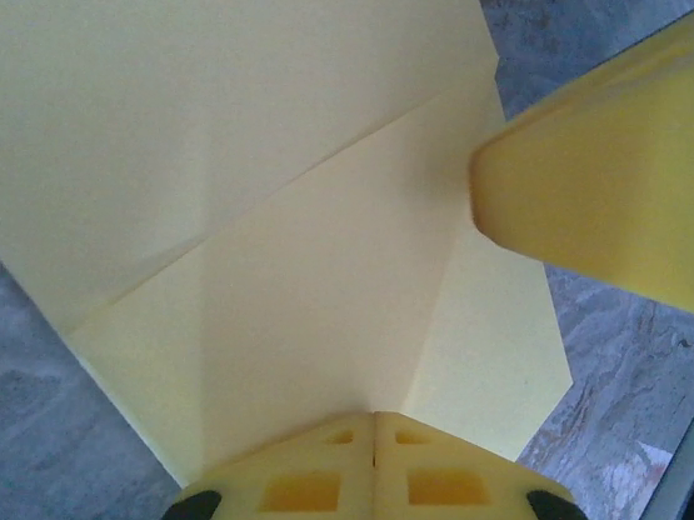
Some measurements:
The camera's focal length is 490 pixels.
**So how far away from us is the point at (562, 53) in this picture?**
12.0 cm

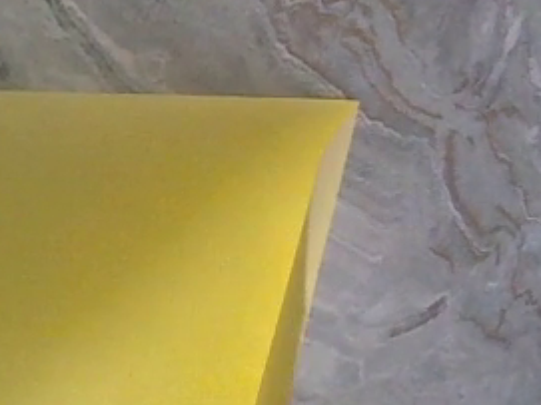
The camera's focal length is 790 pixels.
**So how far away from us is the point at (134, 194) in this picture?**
11.2 cm

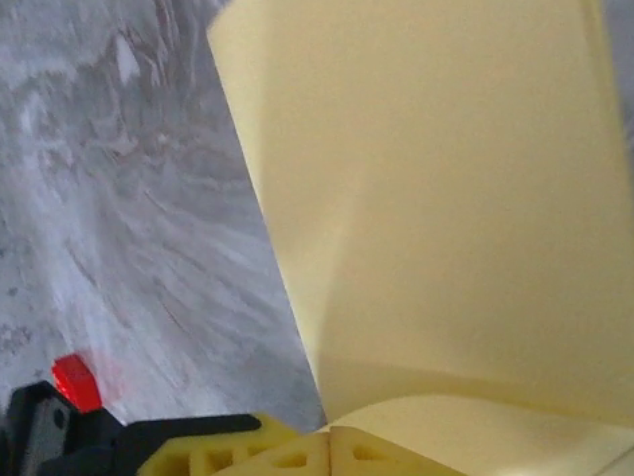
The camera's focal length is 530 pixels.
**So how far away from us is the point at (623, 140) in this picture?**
7.3 cm

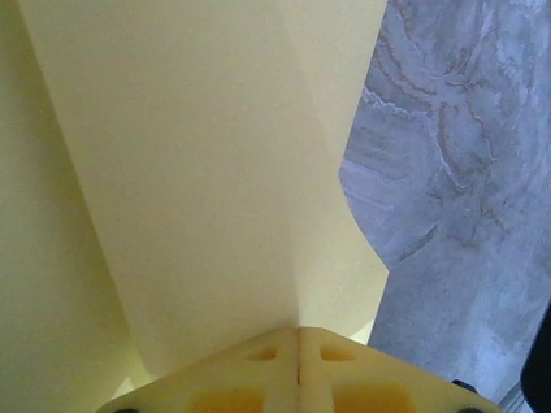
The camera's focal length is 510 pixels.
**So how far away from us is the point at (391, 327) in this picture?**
18.1 cm

